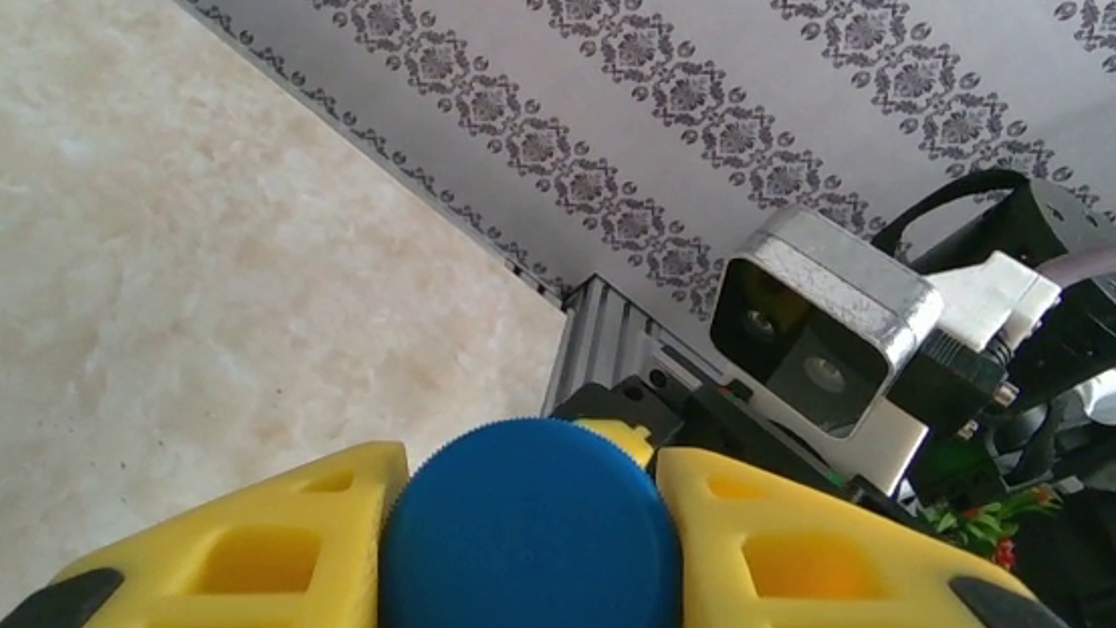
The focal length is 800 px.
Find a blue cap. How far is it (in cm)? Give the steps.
Location: (531, 556)
Edge pixels: (382, 549), (679, 549)
Size in the image = 679 - 382 = 297 px
Actual size ~ 2.7 cm
Depth = focal length * actual size / size in the image = 800 * 2.7 / 297 = 7.3 cm
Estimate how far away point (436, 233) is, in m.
0.683
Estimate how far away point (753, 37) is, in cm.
63.8
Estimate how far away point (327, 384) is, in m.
0.519
